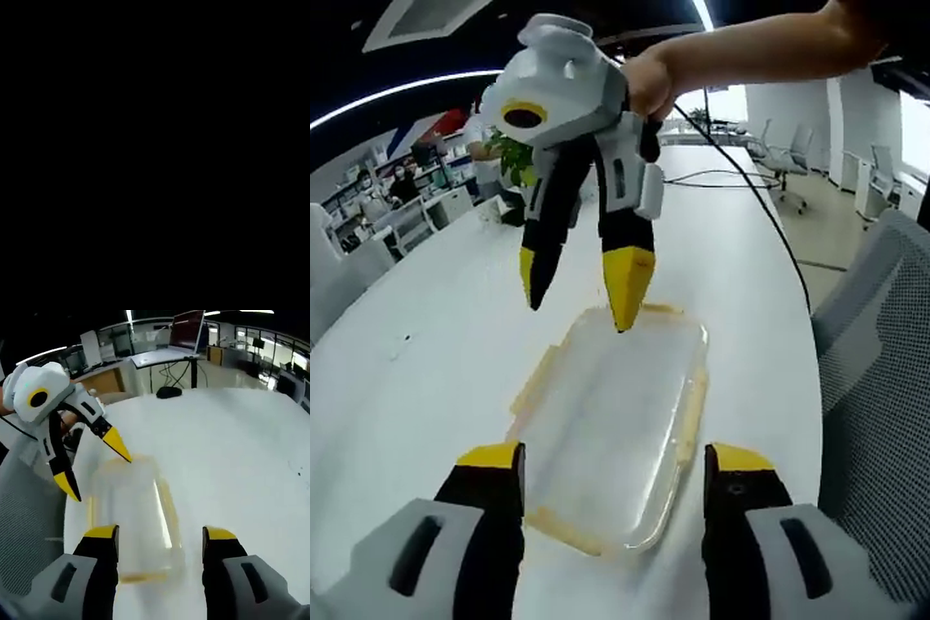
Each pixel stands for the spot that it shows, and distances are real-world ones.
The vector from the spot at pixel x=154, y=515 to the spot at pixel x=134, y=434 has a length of 22 centimetres.
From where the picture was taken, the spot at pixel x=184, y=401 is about 44 centimetres away.
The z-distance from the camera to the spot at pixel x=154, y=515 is 22 centimetres.
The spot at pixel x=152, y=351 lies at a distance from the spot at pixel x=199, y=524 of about 86 centimetres.
